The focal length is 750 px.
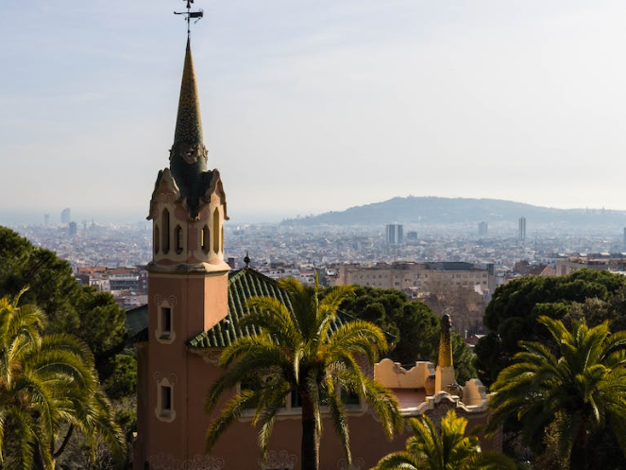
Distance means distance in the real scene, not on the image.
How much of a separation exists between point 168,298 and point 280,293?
3.77m

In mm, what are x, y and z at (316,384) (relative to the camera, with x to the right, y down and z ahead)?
(77, 3125, 15765)

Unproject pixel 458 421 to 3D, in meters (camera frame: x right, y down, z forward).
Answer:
(3.18, 4.08, 16.58)

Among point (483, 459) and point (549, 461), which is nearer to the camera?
point (483, 459)

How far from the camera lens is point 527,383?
59.2 feet

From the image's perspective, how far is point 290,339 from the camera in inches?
630

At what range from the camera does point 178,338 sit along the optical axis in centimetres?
2033

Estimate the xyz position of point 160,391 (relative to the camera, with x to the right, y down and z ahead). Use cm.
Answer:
(-420, 433, 2069)

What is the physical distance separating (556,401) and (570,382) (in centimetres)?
64

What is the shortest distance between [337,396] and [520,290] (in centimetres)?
2807

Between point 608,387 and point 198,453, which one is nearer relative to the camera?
point 608,387

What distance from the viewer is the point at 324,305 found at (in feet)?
54.3

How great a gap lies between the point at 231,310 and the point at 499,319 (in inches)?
959

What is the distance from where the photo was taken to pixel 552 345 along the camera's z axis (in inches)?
1256

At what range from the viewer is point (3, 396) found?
1412 cm

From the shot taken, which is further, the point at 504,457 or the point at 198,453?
the point at 198,453

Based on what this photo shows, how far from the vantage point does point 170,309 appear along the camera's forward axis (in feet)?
67.7

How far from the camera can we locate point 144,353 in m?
22.6

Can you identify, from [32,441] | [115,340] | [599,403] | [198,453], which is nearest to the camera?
[32,441]

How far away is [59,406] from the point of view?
14.6m

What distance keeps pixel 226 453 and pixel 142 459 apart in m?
4.17

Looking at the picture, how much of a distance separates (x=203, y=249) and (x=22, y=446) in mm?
8049

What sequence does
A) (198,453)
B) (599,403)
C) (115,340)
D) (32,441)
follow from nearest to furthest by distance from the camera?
(32,441) → (599,403) → (198,453) → (115,340)
